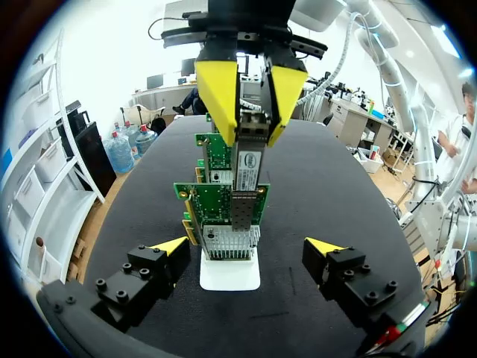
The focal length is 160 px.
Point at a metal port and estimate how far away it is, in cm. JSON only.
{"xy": [242, 216], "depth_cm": 10.8}
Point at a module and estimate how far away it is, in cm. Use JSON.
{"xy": [246, 166], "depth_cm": 8.2}
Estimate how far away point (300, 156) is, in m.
0.42
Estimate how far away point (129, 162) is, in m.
1.42
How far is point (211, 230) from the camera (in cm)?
13.1
